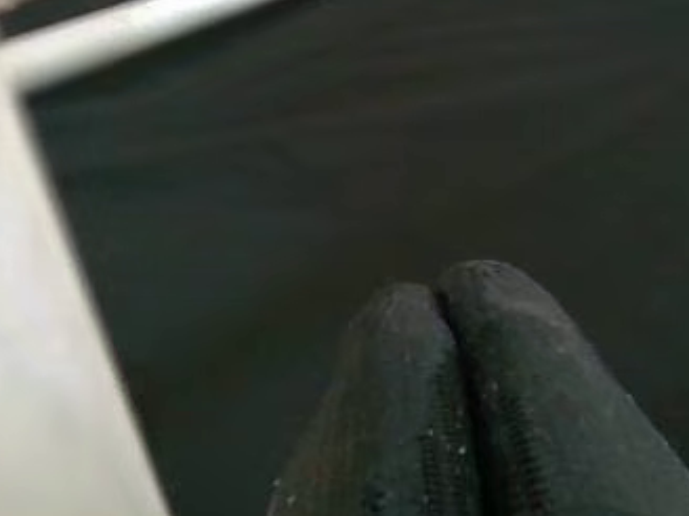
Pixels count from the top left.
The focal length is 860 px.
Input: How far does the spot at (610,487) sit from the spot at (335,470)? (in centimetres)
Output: 2.0 cm
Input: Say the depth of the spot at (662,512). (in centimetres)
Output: 6.1 cm
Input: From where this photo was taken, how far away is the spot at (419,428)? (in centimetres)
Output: 6.7 cm
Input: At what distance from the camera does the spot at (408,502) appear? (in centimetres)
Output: 6.2 cm
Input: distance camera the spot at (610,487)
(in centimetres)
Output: 6.2 cm
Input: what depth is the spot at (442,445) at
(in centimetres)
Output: 6.7 cm
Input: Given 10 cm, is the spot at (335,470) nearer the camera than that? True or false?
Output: true
